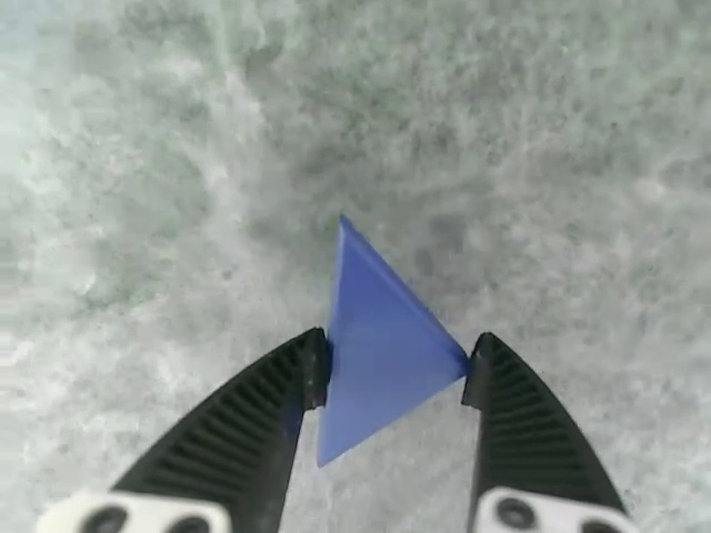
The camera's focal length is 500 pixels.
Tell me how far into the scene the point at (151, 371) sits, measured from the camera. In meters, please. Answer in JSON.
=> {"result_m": 0.152}
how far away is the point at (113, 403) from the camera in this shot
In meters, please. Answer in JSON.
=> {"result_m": 0.160}
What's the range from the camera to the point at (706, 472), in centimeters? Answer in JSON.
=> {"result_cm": 15.8}
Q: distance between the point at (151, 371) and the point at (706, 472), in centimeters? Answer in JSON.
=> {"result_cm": 17.5}
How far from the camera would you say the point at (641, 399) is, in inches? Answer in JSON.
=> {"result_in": 5.8}
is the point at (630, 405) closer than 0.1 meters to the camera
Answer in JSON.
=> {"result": false}
